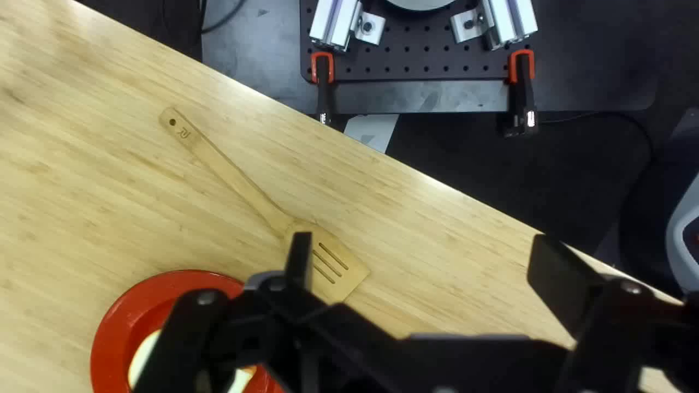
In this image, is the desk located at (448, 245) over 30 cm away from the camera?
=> Yes.
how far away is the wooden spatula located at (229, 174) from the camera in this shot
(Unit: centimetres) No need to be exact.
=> 47
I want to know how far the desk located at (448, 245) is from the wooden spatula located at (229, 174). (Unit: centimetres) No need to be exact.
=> 27
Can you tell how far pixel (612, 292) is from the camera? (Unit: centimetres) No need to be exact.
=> 11
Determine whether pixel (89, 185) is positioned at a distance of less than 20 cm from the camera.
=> No.
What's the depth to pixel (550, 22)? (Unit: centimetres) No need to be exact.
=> 52
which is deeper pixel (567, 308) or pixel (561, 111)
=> pixel (561, 111)
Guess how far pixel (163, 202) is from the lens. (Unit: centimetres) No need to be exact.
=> 48
